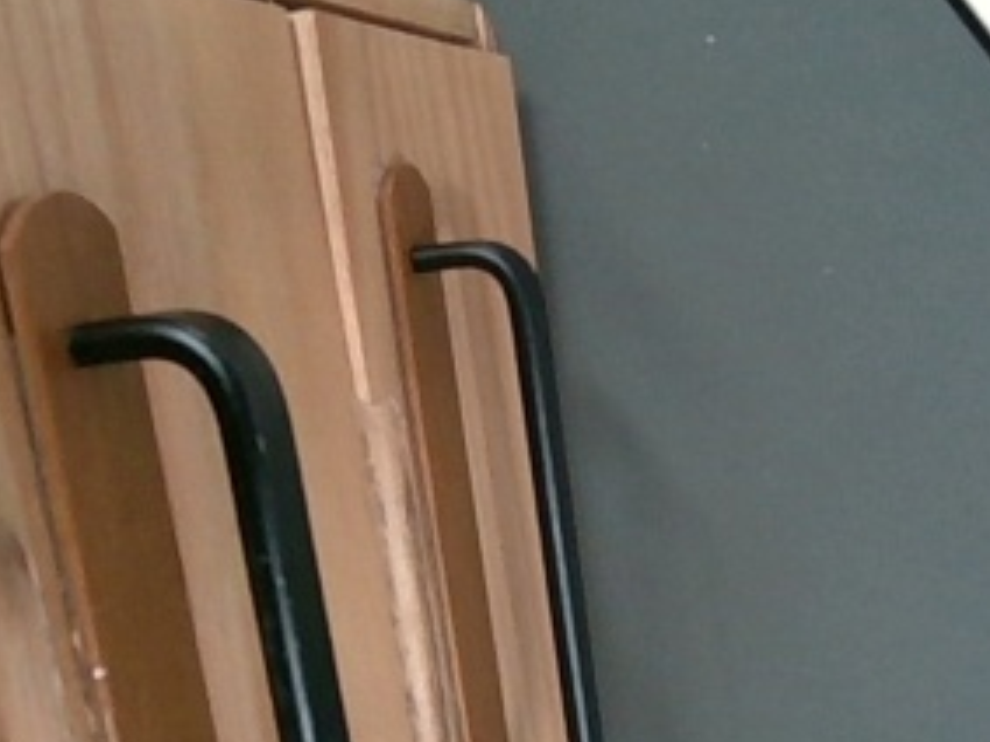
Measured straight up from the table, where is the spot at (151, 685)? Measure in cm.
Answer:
about 27.8 cm
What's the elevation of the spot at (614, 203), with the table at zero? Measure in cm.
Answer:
about 0.0 cm
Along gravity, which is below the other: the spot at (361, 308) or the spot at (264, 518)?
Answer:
the spot at (361, 308)
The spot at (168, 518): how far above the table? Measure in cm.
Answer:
about 26.3 cm
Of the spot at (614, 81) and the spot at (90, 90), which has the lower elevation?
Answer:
the spot at (614, 81)
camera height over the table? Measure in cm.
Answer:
about 46.5 cm
